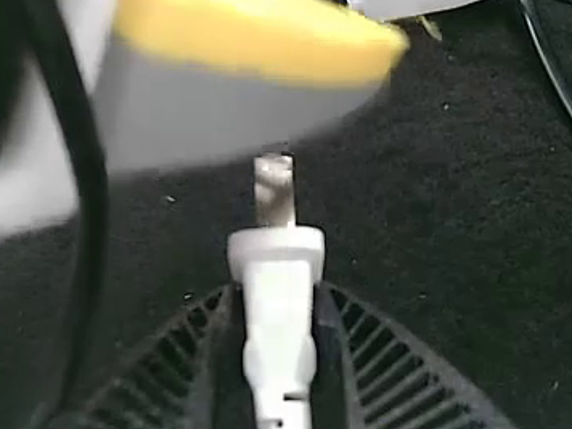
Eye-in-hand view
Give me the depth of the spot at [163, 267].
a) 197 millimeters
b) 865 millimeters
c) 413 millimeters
a
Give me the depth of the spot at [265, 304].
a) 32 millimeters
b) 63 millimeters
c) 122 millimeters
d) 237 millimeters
c
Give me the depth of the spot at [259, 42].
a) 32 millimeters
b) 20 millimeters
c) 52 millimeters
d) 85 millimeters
d
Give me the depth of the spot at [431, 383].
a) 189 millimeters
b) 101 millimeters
b
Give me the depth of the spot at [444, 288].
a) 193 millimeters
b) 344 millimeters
a
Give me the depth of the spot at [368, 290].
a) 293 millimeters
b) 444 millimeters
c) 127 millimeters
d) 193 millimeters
d
